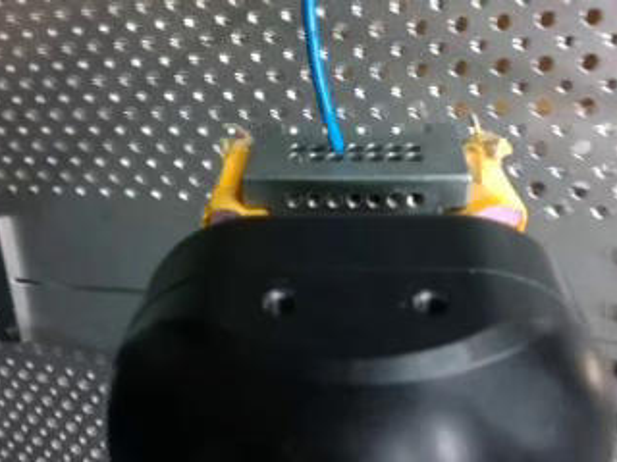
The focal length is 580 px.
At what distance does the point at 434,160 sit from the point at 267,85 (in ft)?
0.732

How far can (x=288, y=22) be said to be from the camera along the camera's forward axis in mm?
313

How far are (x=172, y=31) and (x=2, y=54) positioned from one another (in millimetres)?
130

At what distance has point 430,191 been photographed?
0.118m

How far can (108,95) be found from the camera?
0.368 m

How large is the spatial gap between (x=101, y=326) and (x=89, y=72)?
0.179m

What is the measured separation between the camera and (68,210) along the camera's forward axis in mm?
407

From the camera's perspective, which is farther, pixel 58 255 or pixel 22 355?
pixel 22 355

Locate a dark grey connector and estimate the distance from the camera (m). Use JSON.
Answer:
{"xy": [357, 172], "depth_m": 0.119}

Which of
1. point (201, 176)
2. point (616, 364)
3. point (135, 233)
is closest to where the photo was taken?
point (616, 364)

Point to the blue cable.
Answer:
[319,66]

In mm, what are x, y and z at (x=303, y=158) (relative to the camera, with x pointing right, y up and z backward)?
(-1, 16, -125)

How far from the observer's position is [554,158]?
28.3 centimetres

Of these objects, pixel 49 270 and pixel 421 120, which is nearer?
pixel 421 120

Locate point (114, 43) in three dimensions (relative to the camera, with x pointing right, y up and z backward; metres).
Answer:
(-0.116, 0.113, -0.356)

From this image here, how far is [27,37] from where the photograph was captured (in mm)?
378

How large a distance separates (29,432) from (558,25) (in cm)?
48.7

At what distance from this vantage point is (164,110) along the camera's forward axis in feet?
1.171

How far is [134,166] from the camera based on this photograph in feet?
1.236
